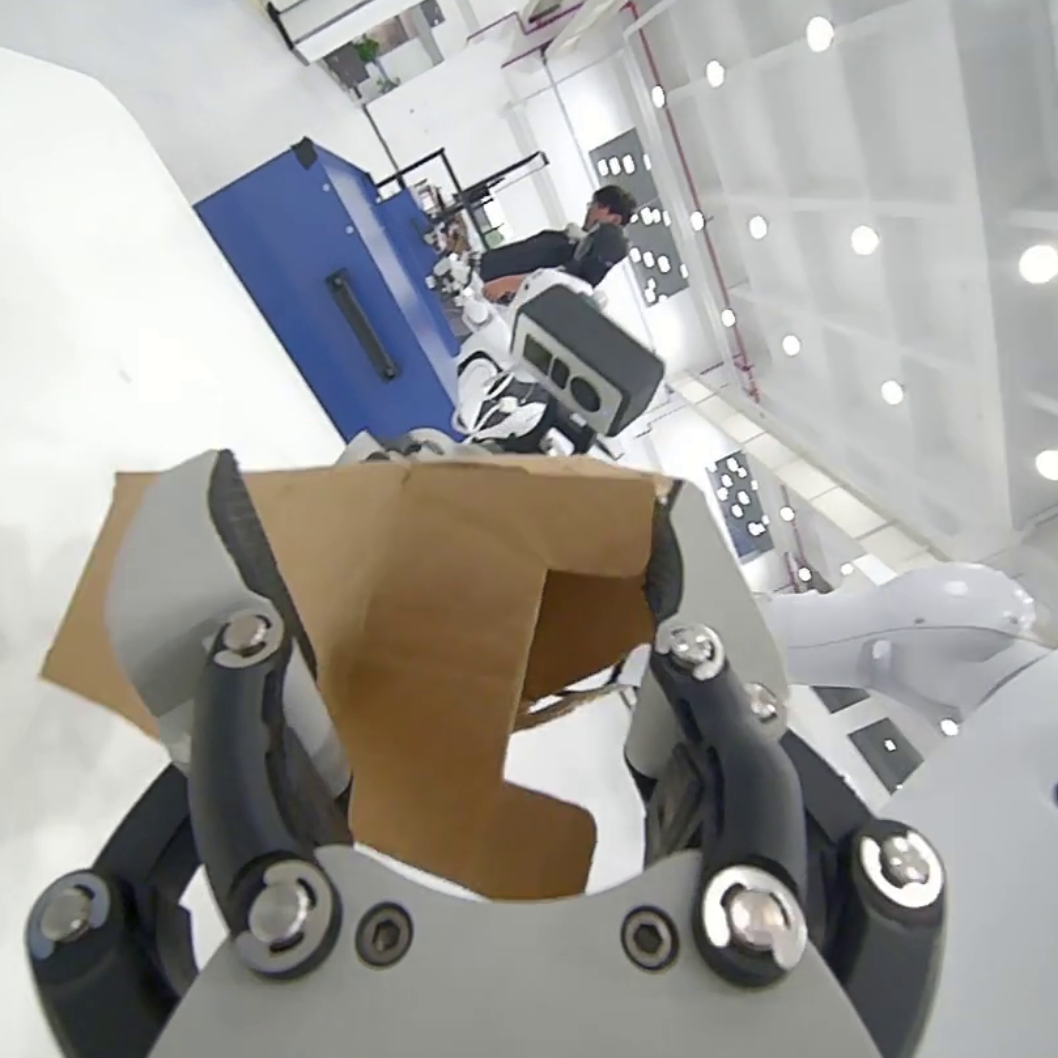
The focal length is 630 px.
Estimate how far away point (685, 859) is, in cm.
6.5
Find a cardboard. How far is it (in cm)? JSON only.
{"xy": [451, 593], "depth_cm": 12.2}
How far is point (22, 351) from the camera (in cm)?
31.5
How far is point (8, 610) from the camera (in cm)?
24.3
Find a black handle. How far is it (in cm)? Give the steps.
Location: (341, 290)
Edge pixels: (333, 274), (392, 380)
Apparent size = √((392 - 333)² + (380 - 274)²) = 121 px
True size ≈ 13.6 cm
Depth = focal length × true size / apparent size = 630 × 13.6 / 121 = 70.8 cm
